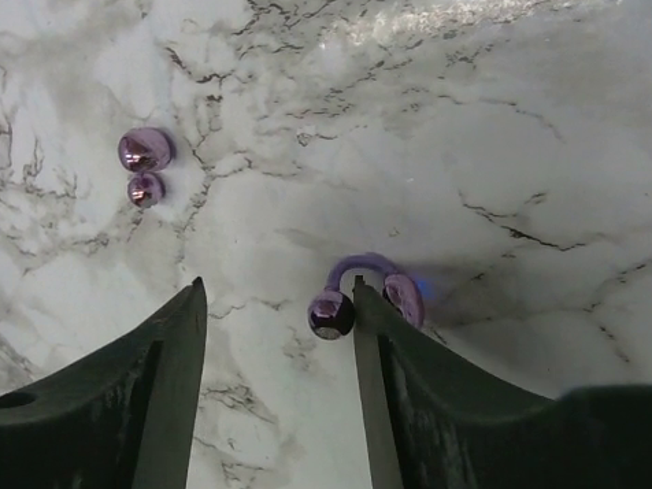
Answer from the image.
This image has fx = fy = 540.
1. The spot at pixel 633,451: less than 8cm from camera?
Yes.
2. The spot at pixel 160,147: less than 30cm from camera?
Yes.
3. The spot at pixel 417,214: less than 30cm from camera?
Yes.
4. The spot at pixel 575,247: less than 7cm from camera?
No.
